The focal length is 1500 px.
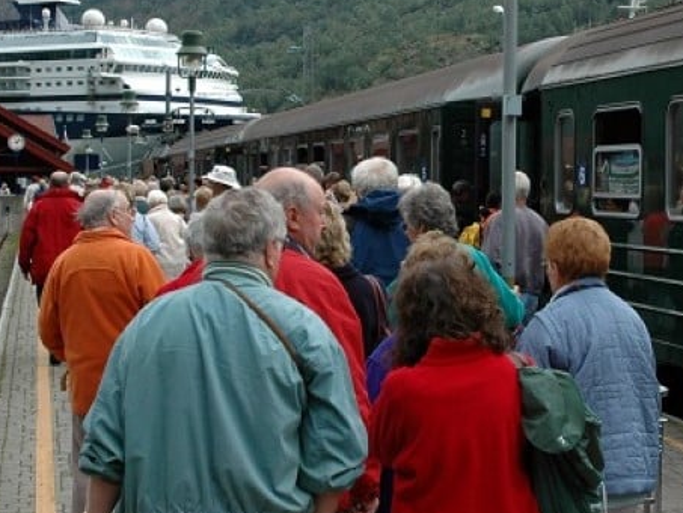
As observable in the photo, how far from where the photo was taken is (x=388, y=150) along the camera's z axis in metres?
20.4

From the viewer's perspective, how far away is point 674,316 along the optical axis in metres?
11.6

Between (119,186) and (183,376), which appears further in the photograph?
(119,186)

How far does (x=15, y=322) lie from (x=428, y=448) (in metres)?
16.1

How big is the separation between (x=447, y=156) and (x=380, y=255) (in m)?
9.72

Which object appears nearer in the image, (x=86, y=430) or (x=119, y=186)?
(x=86, y=430)

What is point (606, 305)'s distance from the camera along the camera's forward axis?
5.29 meters

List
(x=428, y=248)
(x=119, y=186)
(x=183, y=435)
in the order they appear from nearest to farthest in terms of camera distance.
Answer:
(x=183, y=435) < (x=428, y=248) < (x=119, y=186)

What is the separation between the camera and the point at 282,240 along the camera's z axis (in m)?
4.35

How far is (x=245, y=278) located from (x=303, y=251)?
1365 millimetres

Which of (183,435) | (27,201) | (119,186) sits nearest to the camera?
(183,435)

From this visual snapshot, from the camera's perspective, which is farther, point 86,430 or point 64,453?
point 64,453

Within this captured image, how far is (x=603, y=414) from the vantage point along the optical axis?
17.1ft

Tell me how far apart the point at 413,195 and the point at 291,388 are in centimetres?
301

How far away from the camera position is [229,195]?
4.30 m

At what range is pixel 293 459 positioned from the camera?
12.9 ft

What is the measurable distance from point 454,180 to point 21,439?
7.45 metres

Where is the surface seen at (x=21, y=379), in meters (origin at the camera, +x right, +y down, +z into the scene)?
(-3.01, 1.16, 14.38)

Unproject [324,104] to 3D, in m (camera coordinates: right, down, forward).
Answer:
(-0.30, -2.78, 27.47)

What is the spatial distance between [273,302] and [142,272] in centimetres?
313

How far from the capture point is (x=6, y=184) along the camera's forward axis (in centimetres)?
6629

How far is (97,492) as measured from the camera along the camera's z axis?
13.1 feet

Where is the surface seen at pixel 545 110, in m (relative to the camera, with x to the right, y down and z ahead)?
(2.00, -1.43, 14.57)
